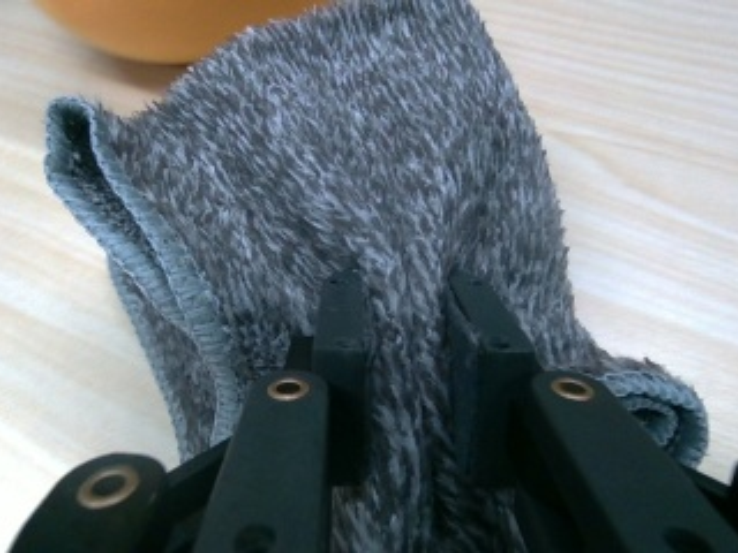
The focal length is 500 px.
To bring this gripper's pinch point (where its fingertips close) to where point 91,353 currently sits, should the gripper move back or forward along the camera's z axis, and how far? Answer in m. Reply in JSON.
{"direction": "forward", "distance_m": 0.044}

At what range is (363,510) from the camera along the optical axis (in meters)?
0.075

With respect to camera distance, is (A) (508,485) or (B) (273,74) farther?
(B) (273,74)

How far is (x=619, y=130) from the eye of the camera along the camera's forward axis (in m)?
0.207

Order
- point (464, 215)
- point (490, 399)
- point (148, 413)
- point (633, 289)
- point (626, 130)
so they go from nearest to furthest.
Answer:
point (490, 399), point (464, 215), point (148, 413), point (633, 289), point (626, 130)

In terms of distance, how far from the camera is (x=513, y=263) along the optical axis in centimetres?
9.6

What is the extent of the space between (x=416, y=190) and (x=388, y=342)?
0.030 metres

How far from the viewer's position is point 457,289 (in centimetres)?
8.6

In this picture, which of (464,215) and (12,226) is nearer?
(464,215)

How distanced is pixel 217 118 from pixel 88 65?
0.168 m

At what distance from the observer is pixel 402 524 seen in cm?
7.4

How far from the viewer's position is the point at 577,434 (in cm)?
6.0

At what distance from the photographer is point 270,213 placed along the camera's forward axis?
0.095 meters

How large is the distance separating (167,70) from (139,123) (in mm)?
139

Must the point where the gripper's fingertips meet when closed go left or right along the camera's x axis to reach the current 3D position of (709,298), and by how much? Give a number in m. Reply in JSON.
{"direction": "right", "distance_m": 0.106}

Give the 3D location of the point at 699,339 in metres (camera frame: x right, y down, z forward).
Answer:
(0.104, 0.020, 0.159)

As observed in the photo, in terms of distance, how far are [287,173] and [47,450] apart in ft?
0.366

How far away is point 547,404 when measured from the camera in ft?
0.214

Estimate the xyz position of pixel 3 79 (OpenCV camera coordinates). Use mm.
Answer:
(-170, -91, 227)

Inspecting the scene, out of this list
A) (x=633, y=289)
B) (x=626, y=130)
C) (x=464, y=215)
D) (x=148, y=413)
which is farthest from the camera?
(x=626, y=130)

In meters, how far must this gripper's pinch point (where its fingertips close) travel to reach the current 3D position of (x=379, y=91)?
0.049

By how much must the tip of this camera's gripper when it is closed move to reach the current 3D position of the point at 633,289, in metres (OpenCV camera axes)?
(0.082, -0.002, 0.056)

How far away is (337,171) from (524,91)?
15.5cm

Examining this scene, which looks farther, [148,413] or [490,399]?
[148,413]

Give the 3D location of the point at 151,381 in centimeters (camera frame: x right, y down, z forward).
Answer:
(-6.6, 3.2, 15.1)

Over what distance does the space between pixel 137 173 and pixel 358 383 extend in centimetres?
6.4

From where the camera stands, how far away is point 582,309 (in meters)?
0.165
